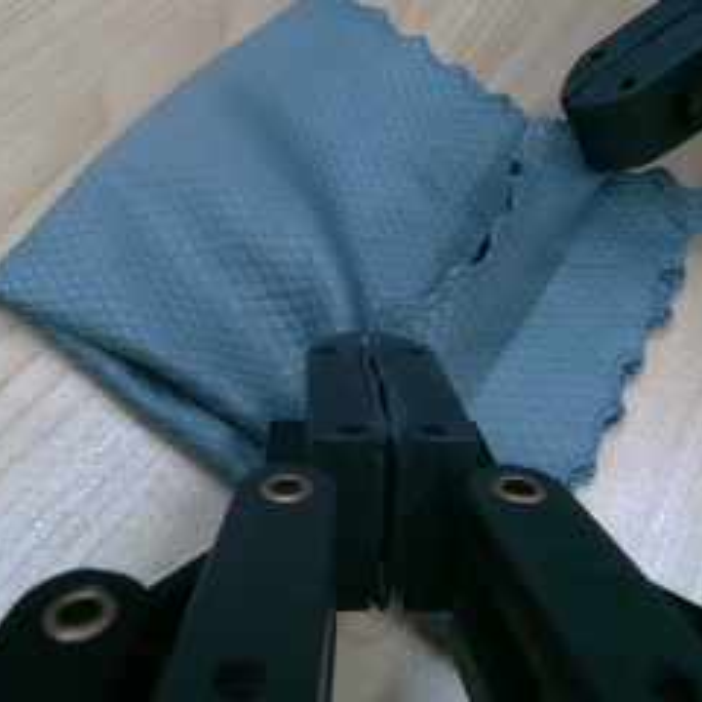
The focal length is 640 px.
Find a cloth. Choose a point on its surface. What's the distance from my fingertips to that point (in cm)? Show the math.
Where the fingertips would meet: pixel (355, 393), depth ≈ 11.4 cm
Cloth: pixel (293, 220), depth ≈ 12.4 cm
Forward = object depth − fingertip depth = 12.4 − 11.4 = 1.0 cm
Right of the fingertips ≈ -1.1 cm
Down from the fingertips ≈ -3.3 cm
Distance = √(forward² + right² + down²) = √(1.0² + (-1.1)² + (-3.3)²) = 3.6 cm
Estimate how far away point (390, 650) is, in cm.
10.6
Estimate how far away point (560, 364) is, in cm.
11.9
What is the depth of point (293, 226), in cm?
12.3
